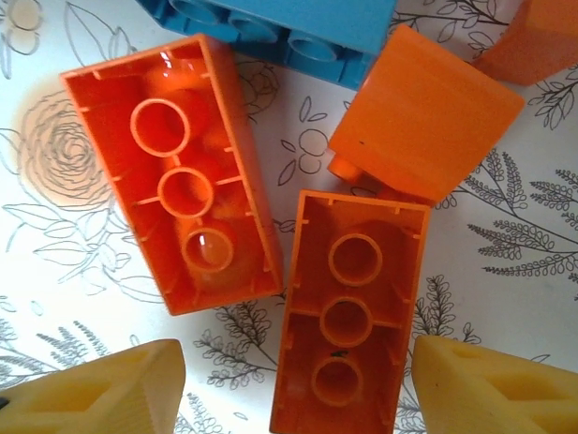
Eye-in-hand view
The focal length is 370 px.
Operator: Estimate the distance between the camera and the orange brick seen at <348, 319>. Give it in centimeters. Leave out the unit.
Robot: 9.6
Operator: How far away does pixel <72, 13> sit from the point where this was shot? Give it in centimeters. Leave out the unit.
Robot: 11.2
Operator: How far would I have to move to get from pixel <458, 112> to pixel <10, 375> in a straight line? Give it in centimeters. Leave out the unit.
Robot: 15.8
